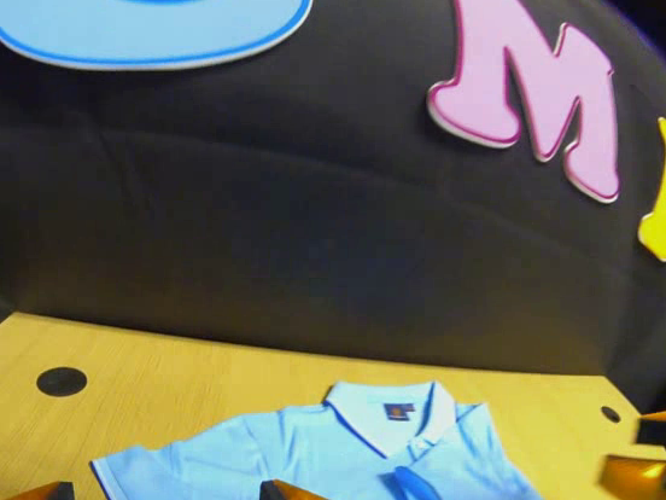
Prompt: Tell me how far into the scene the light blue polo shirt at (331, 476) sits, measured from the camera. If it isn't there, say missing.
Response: 27 cm

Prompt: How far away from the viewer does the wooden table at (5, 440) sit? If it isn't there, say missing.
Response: 18 cm

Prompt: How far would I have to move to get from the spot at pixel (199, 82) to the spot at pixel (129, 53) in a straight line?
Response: 6 cm

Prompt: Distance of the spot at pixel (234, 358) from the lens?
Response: 40 cm

